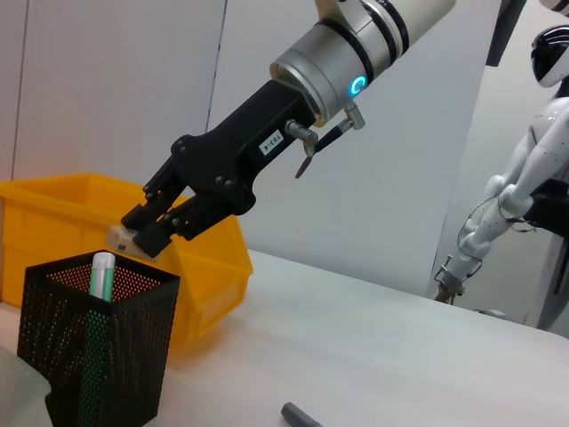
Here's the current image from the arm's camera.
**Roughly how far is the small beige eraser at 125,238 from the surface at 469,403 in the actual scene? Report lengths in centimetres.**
35.1 centimeters.

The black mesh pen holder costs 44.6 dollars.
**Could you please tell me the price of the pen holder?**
44.6 dollars

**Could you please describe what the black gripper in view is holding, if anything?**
It is holding a small beige block-like object in its fingertips.

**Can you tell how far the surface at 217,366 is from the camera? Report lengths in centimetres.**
49.1 centimeters.

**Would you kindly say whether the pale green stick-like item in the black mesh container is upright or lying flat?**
It is standing upright.

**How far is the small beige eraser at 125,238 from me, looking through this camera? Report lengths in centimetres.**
40.9 centimeters.

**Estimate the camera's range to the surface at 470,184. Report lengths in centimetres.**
249.1 centimeters.

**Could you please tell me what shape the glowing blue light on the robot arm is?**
A round ring

